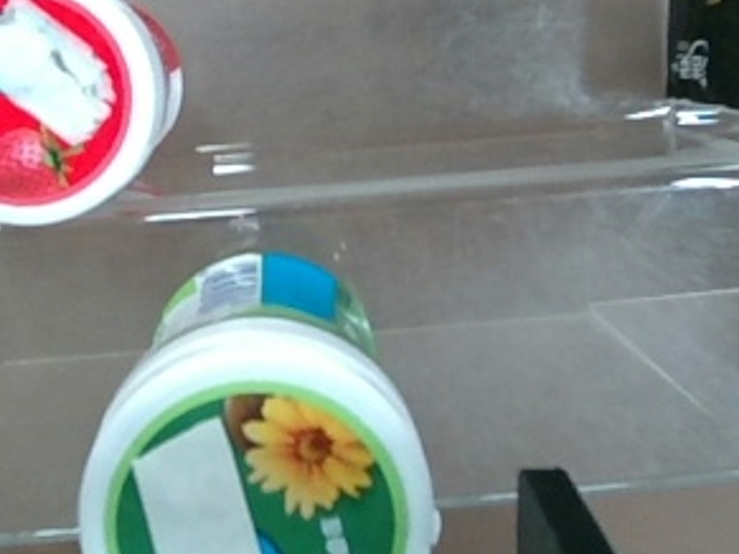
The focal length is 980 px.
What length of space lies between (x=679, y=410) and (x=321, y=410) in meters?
0.13

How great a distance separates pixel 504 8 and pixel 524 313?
0.10m

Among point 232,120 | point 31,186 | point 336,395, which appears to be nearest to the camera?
point 336,395

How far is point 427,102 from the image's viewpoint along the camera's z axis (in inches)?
11.65

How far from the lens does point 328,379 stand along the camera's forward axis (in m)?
0.15

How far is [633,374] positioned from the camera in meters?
0.25

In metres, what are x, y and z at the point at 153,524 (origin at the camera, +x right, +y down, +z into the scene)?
(-0.032, 0.037, 0.149)

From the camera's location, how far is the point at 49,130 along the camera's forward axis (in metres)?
0.20

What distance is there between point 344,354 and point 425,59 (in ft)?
0.51

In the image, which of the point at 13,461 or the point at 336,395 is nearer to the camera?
the point at 336,395

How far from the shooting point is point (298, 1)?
283 millimetres

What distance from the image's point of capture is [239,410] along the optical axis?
148 millimetres

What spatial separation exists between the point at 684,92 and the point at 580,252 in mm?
66

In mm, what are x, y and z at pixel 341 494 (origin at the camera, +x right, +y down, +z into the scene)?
(-4, 32, 152)

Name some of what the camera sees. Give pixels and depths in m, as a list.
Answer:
- green lid [257, 496]: 0.150 m

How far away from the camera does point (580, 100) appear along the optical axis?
29.6 cm

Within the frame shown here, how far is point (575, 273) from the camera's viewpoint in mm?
241

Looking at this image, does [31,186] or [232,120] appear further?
[232,120]
